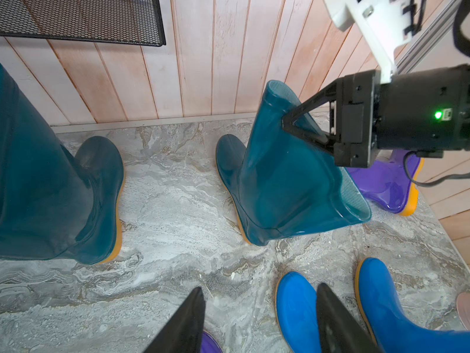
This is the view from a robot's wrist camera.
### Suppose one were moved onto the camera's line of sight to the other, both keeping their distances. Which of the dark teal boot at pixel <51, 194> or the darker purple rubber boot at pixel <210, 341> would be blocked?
the darker purple rubber boot

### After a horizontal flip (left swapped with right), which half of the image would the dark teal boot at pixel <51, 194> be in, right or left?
right

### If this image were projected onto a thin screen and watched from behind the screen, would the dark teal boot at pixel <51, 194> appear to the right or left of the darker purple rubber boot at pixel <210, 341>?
right

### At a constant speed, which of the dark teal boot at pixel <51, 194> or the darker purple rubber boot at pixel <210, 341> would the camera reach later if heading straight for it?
the darker purple rubber boot

